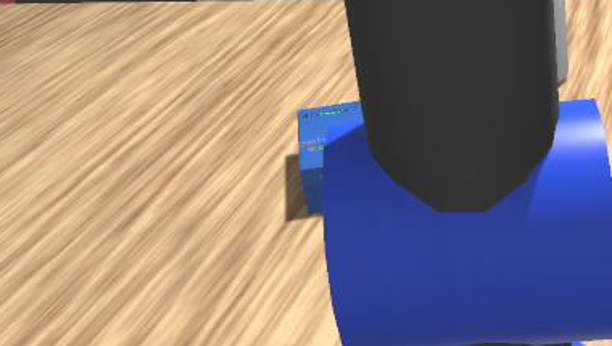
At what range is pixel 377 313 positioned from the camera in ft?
0.879

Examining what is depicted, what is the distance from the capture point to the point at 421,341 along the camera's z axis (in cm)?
27.5

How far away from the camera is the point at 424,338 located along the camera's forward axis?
273mm

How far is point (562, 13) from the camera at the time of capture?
0.602 metres

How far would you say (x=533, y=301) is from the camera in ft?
0.854

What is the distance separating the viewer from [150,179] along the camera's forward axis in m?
0.597

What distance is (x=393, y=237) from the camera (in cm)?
26.1
